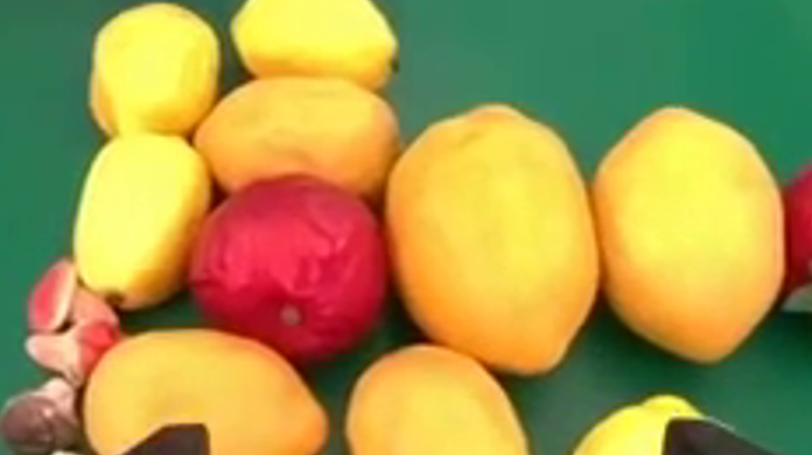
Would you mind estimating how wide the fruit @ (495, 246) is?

around 7.1 cm

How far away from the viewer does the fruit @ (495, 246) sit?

around 38.9 cm

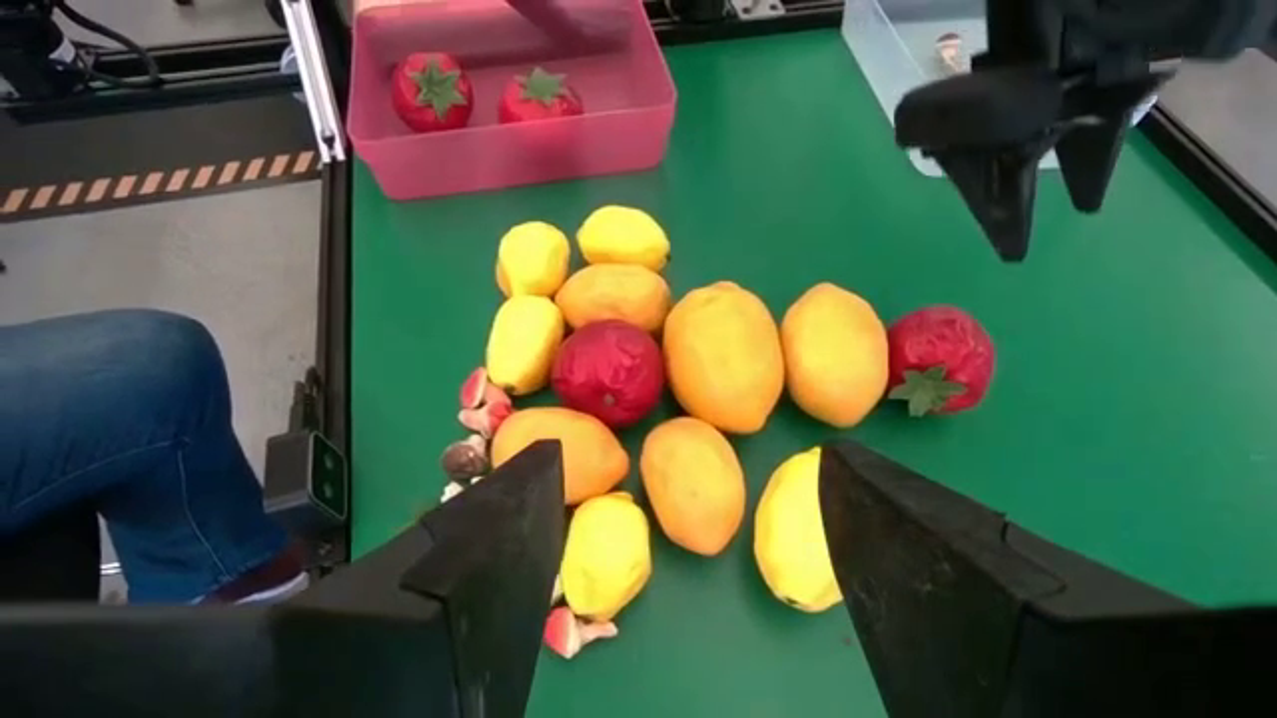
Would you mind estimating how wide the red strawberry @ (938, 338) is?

around 6.3 cm

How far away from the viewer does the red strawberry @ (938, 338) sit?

around 41.2 cm

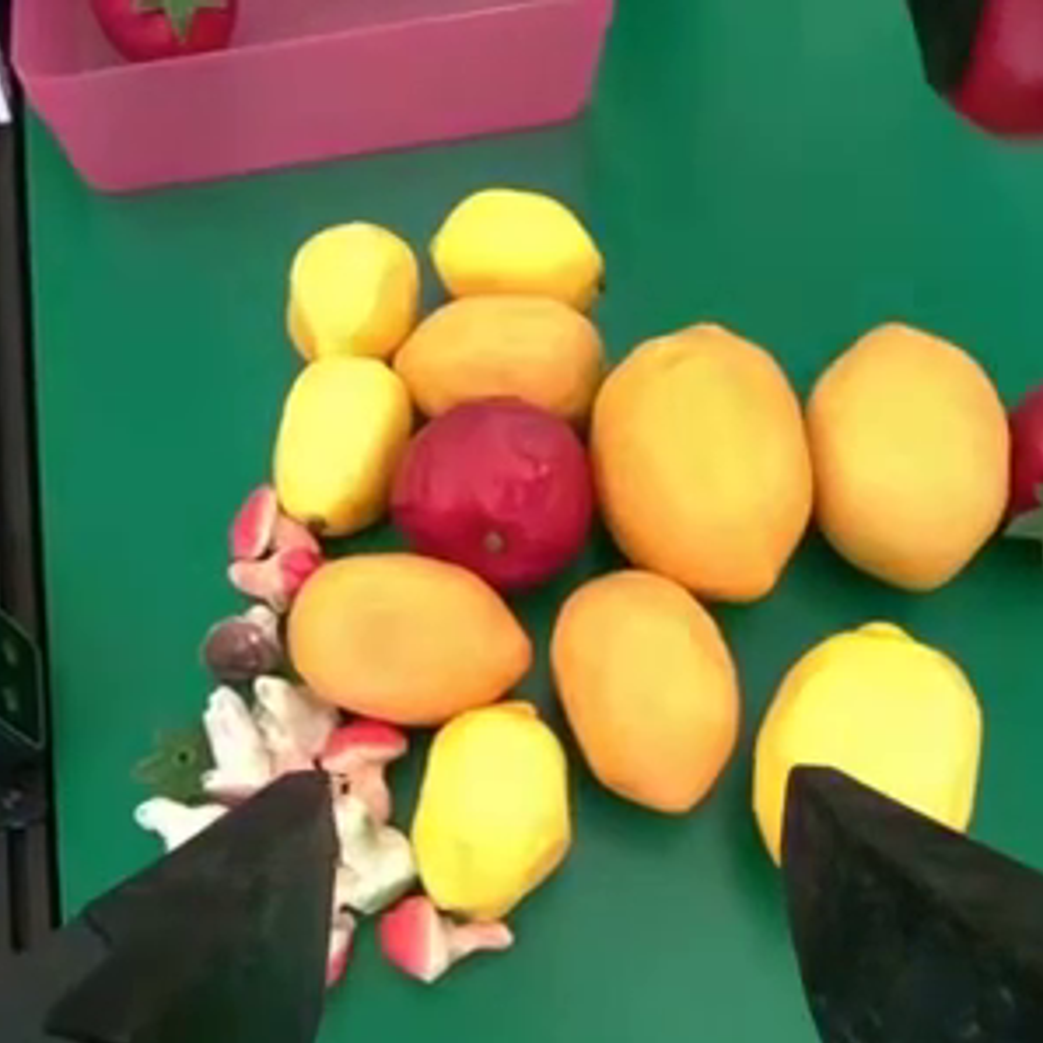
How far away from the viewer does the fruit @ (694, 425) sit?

around 38.0 cm

